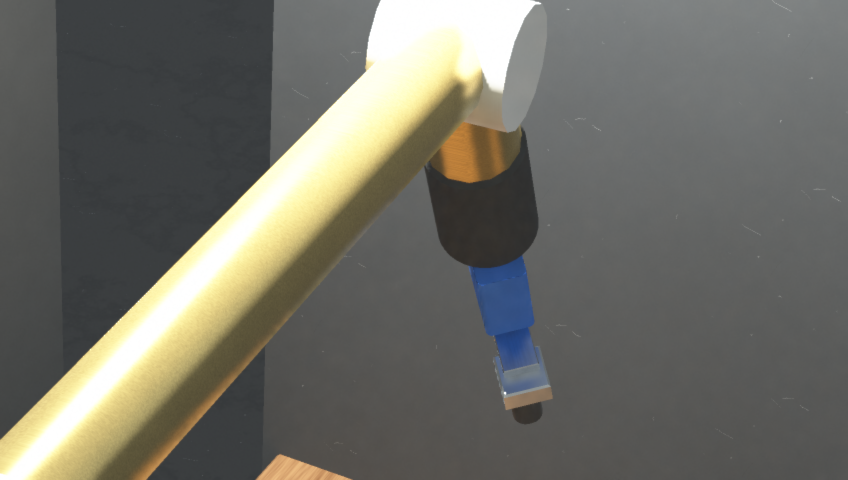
<question>Can you tell how far pixel x=485, y=74 is from the camera? Tell me briefly.</question>
<answer>About 1.25 meters.</answer>
<question>Can you tell how far pixel x=145, y=377 is from the camera? Tell me briefly.</question>
<answer>About 0.99 meters.</answer>
<question>Can you tell how far pixel x=351, y=63 is from the camera? Tell me briefly.</question>
<answer>About 1.63 meters.</answer>
<question>Can you tell how far pixel x=487, y=280 is from the camera? Tell me briefly.</question>
<answer>About 1.39 meters.</answer>
<question>Can you tell how far pixel x=539, y=188 is from the camera? Tell me briefly.</question>
<answer>About 1.61 meters.</answer>
